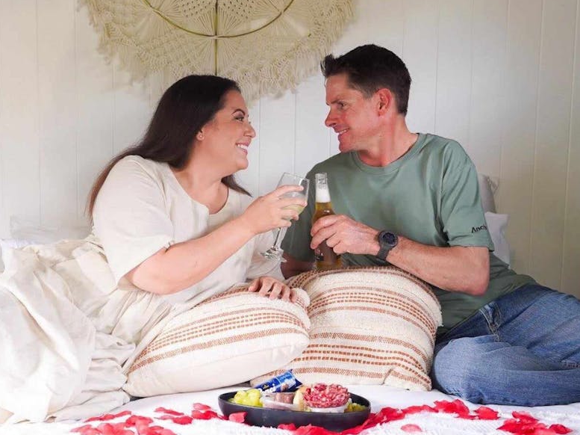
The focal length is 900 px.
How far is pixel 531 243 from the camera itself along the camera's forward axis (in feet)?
11.0

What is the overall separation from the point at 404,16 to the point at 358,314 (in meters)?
1.39

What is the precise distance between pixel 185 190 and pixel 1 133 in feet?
3.16

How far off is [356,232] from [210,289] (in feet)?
1.31

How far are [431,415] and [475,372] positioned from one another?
24 centimetres

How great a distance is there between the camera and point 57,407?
1.86 meters

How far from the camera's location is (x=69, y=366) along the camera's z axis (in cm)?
190

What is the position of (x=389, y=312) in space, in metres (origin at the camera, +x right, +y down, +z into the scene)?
(0.24, 0.23, 2.17)

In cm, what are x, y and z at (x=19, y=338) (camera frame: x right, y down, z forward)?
(-58, 26, 191)

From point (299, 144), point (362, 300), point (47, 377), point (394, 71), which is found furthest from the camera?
point (299, 144)

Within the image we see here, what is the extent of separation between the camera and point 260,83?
3093mm

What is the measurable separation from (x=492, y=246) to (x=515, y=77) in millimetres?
1032

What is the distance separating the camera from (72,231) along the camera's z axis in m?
2.79

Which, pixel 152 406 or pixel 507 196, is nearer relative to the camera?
pixel 152 406

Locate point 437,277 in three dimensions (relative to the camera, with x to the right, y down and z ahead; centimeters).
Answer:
(38, 16, 235)

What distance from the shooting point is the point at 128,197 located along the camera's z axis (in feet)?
7.05

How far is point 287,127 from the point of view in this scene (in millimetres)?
3144

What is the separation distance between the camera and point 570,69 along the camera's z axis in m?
3.32

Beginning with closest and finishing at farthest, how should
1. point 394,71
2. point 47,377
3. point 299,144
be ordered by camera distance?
point 47,377, point 394,71, point 299,144

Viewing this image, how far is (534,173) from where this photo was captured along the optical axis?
10.9ft

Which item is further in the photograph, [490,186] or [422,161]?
[490,186]

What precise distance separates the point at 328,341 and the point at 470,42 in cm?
151

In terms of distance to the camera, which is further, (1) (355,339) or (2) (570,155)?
(2) (570,155)
